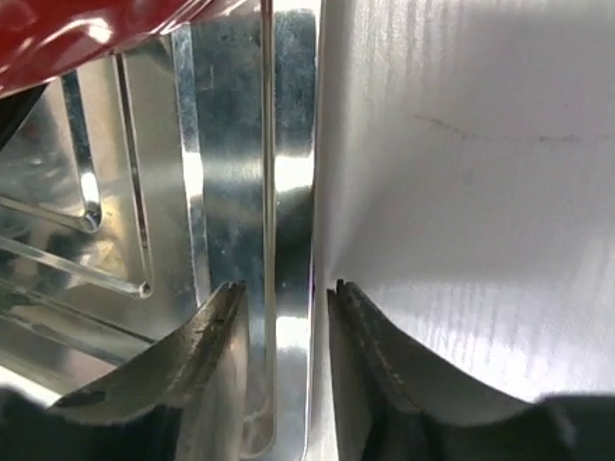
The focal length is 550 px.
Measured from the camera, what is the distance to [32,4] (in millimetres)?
75

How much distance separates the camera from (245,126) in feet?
0.467

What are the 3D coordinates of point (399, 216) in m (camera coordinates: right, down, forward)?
(0.023, -0.003, 0.138)

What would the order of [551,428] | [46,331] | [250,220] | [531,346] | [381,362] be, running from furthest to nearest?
1. [46,331]
2. [250,220]
3. [531,346]
4. [381,362]
5. [551,428]

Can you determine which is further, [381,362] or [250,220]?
[250,220]

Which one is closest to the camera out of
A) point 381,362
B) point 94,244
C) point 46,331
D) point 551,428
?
point 551,428

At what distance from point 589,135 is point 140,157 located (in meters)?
0.121

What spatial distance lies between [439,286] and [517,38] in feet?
0.204

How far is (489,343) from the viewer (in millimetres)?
142

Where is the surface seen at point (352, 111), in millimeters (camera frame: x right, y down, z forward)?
(11, -28, 131)

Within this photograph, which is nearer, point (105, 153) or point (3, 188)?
point (105, 153)

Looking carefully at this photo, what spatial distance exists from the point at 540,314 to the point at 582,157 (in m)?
0.040

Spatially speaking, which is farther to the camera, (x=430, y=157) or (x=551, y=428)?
(x=430, y=157)

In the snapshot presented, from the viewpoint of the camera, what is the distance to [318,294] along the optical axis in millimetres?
158

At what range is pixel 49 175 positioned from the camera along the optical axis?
189 mm

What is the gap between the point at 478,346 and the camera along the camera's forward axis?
14.4 centimetres

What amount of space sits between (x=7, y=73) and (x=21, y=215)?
0.472 ft

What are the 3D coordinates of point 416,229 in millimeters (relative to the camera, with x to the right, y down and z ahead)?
(27, 0, 138)

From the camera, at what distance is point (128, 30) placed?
0.331ft

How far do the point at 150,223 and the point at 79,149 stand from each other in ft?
0.110

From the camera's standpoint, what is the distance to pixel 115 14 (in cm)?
9.3

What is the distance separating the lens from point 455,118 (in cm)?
12.1

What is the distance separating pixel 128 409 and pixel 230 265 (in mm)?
99
